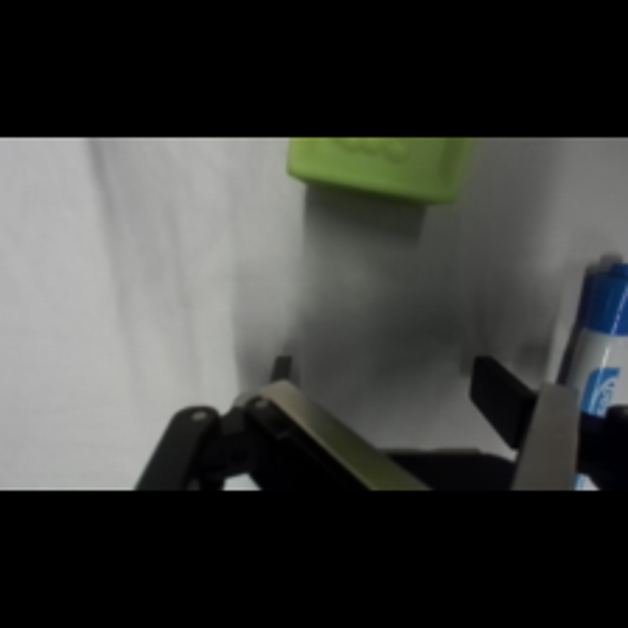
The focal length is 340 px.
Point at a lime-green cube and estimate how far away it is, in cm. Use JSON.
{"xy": [424, 172], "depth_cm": 10.1}
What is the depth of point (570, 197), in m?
0.143
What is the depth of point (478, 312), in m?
0.161
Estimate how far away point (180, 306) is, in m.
0.175
